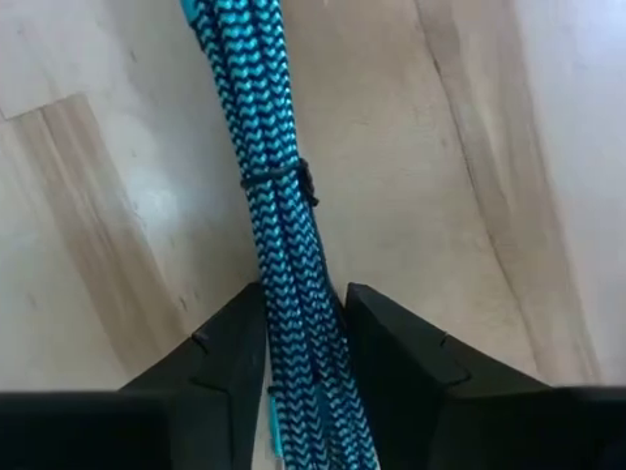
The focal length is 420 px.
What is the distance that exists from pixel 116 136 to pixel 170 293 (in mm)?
40

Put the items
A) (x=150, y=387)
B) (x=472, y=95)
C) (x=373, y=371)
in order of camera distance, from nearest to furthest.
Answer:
1. (x=150, y=387)
2. (x=373, y=371)
3. (x=472, y=95)

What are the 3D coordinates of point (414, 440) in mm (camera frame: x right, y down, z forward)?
(16, 34, 71)

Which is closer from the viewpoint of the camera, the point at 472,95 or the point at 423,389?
the point at 423,389

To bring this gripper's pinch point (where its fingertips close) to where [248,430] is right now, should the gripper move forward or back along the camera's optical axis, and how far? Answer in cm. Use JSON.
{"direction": "back", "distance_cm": 3.6}

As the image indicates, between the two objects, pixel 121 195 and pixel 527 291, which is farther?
pixel 527 291

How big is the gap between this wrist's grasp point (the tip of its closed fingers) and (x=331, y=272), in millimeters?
10

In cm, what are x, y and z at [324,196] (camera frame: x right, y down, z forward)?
(0.2, -1.0, 10.7)

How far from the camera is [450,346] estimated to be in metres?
0.074

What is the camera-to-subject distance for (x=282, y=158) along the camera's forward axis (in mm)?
92

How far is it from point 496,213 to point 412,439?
6.6 centimetres

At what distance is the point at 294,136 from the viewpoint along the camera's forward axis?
0.094 meters

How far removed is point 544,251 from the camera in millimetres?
119

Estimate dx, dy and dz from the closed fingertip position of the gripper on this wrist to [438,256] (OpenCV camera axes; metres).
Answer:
(0.033, -0.013, 0.005)

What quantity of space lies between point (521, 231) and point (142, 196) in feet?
0.321

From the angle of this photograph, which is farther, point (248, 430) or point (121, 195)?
point (121, 195)

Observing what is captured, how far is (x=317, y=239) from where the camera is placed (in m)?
0.100

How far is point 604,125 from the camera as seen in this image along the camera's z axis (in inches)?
4.56

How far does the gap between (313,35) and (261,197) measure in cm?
4.1

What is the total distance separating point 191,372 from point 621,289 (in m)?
0.121

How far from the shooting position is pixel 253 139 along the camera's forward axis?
9.0 centimetres

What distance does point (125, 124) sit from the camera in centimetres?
9.7

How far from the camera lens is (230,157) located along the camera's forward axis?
0.102m

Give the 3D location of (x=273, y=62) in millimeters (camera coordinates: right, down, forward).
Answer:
(-9, -37, 89)

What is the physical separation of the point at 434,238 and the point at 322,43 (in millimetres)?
56

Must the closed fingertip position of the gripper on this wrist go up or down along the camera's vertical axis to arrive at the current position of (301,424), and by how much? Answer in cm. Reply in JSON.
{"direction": "down", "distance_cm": 2.7}

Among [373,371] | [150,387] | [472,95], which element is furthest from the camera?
[472,95]
